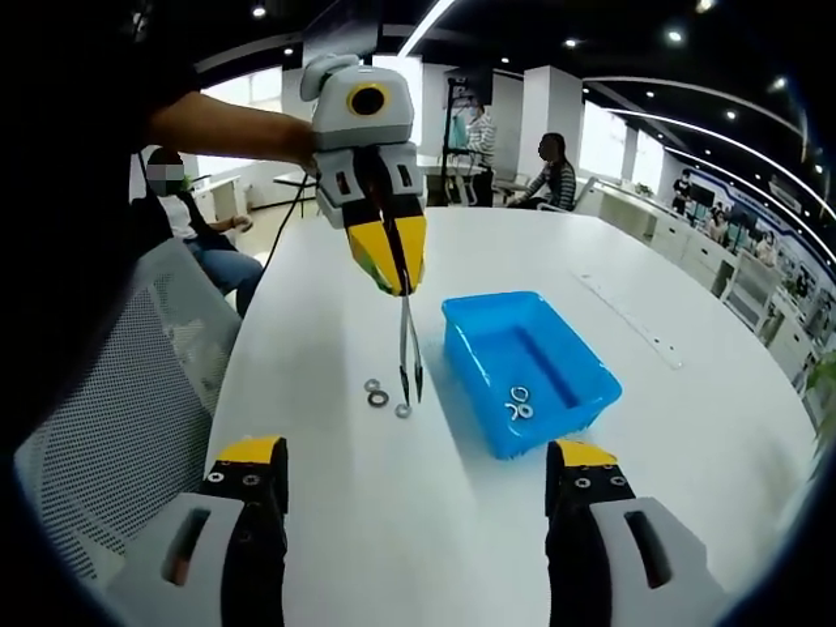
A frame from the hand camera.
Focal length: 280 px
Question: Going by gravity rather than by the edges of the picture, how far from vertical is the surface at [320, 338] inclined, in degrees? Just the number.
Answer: 90

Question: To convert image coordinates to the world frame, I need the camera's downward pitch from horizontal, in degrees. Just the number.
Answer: 36

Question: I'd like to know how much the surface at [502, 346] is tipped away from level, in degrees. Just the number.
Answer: 2

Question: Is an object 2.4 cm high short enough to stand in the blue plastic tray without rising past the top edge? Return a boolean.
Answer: True

